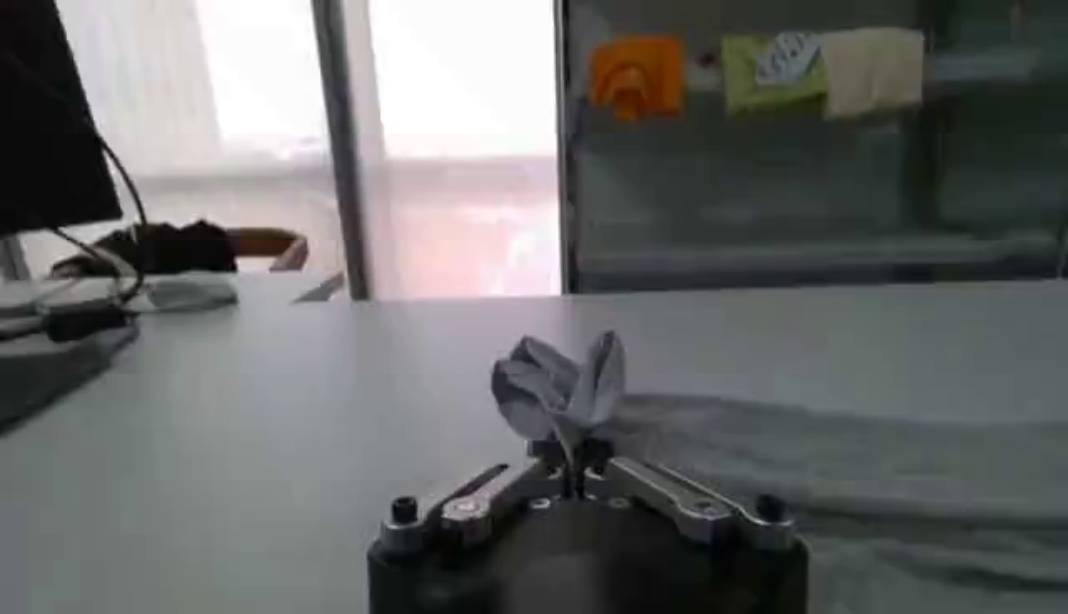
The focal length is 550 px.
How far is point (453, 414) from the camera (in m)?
0.371
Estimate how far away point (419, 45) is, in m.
1.622
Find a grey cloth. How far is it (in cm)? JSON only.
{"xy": [928, 501], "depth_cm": 24.7}
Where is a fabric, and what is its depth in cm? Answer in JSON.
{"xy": [873, 55], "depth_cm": 104.8}
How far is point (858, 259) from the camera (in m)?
1.132
